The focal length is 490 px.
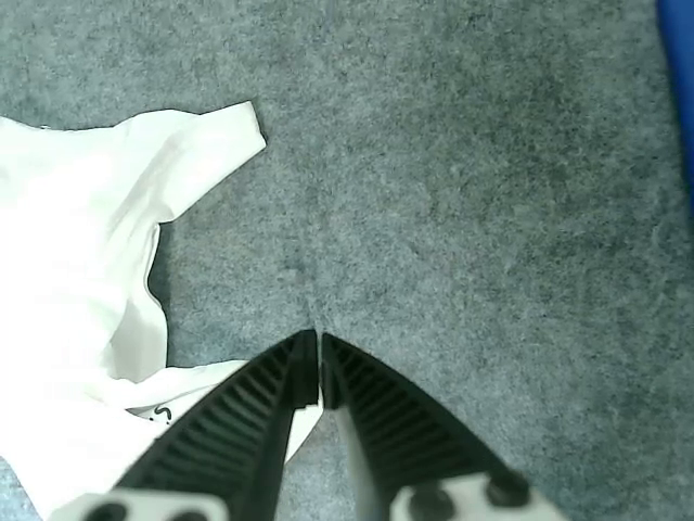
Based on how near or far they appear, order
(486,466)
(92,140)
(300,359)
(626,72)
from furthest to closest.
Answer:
(92,140) > (626,72) > (300,359) > (486,466)

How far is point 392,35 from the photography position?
0.26 m

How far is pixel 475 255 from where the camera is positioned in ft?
0.84

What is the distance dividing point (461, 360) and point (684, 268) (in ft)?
0.39

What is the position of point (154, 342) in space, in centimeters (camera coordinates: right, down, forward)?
(-11.2, 4.8, 28.8)

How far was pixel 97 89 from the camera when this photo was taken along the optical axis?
284mm

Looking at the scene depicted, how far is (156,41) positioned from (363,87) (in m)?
0.12

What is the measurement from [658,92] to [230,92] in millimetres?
218

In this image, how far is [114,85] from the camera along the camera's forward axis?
0.925ft

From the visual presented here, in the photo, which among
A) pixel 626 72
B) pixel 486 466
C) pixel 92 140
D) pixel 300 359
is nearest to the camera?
pixel 486 466

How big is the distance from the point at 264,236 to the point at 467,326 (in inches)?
4.77

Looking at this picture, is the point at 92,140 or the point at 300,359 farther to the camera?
the point at 92,140

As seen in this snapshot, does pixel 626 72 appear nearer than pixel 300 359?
No

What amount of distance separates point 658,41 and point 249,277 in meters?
0.24

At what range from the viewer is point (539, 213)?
0.819ft

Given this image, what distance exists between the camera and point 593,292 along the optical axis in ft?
0.81

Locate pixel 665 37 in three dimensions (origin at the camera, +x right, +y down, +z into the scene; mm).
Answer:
(154, -108, 235)

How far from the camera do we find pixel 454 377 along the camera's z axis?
263 millimetres

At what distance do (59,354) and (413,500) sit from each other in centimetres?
24.3

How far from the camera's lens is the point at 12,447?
0.27 m

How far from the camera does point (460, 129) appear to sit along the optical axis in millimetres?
253

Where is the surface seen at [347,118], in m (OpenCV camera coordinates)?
(0.001, -0.076, 0.262)

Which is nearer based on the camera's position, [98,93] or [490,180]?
[490,180]
